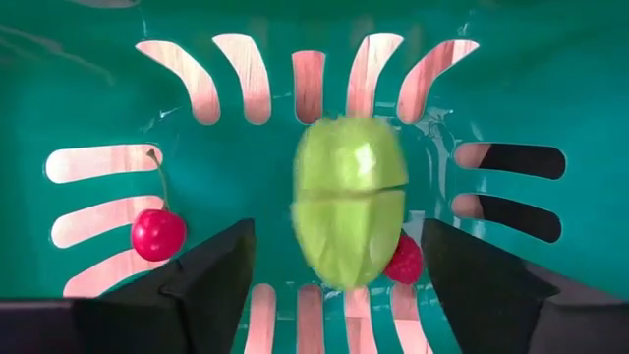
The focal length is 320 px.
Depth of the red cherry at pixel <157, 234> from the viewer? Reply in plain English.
Roughly 15.4cm from the viewpoint.
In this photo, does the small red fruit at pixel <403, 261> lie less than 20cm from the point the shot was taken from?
yes
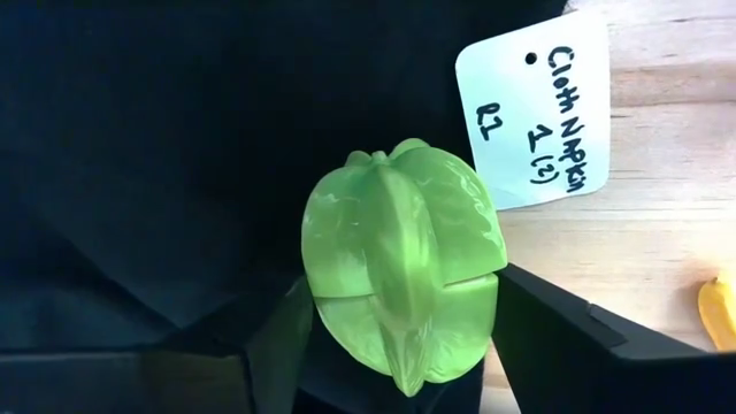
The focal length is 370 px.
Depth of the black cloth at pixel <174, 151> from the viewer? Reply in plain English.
Roughly 10.8cm from the viewpoint.
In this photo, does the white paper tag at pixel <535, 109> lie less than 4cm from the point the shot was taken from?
no
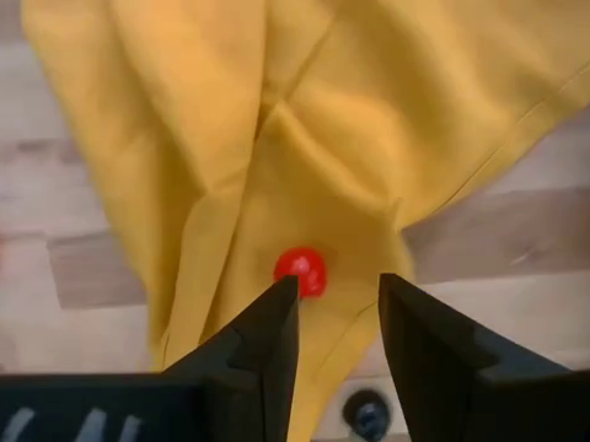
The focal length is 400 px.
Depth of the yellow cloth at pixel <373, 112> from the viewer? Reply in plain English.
Roughly 18.2cm from the viewpoint.
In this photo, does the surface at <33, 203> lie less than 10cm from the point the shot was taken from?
no
